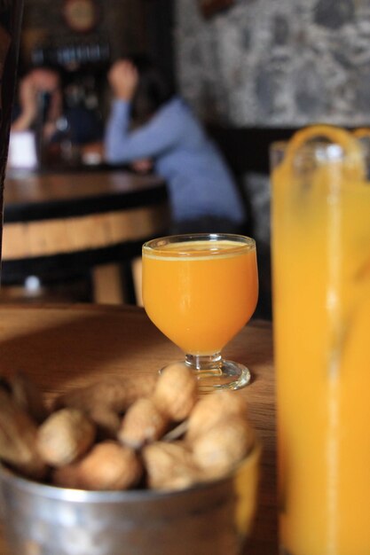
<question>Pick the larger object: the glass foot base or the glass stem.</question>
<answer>The glass foot base comes out bigger.</answer>
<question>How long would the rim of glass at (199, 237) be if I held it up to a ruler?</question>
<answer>around 78 mm</answer>
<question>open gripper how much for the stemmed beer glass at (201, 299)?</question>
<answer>I'd estimate 75 mm.</answer>
